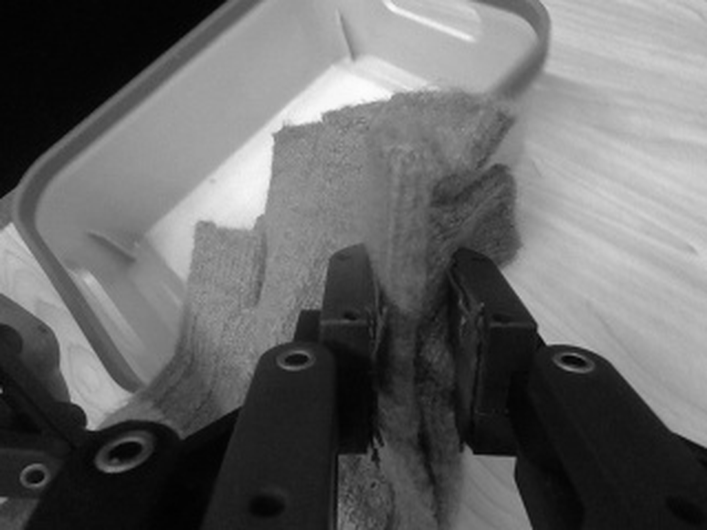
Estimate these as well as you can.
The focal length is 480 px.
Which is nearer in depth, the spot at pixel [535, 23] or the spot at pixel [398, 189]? the spot at pixel [398, 189]
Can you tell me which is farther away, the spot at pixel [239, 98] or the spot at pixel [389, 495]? the spot at pixel [239, 98]
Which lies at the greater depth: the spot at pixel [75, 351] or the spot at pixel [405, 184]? the spot at pixel [75, 351]
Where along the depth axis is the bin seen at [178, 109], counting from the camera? 31.8 cm
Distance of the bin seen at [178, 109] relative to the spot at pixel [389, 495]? 29.7 cm
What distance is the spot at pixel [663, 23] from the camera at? 32.3 cm
